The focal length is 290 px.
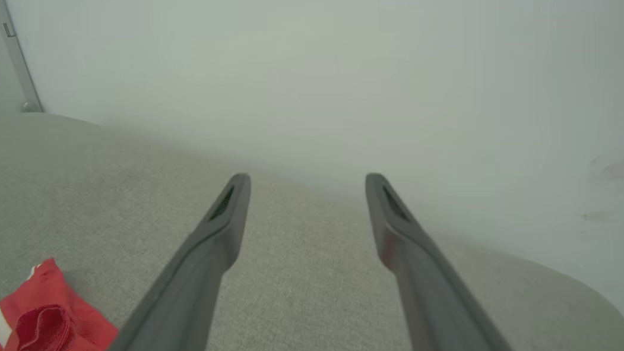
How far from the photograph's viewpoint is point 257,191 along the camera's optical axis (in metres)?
0.44

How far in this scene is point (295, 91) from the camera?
0.56m

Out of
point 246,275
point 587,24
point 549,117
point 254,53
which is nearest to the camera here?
point 246,275

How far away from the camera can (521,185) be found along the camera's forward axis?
511mm

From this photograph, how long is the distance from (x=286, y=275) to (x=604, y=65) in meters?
0.51

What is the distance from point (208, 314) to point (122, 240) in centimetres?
31.2

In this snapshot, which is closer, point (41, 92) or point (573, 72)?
point (573, 72)

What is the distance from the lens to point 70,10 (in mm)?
639

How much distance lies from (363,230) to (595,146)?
0.39 meters

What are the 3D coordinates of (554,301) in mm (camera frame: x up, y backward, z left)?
(-156, -359, -300)

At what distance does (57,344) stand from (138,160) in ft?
1.02

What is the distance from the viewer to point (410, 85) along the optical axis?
486mm

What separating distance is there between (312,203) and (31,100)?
1.00 meters

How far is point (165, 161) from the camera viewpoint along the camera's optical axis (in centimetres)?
47.2

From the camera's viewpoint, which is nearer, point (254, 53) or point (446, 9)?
point (446, 9)

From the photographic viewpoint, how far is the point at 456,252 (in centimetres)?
40.4

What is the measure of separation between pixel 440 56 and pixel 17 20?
3.503 ft

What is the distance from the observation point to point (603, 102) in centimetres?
41.1

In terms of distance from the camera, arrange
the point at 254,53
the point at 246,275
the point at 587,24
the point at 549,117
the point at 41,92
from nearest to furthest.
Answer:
the point at 246,275, the point at 587,24, the point at 549,117, the point at 254,53, the point at 41,92

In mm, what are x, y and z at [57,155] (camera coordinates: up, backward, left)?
(31, -434, 403)

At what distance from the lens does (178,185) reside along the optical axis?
417 millimetres

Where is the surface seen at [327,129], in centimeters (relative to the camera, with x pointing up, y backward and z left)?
(9.3, -57.8, -3.0)
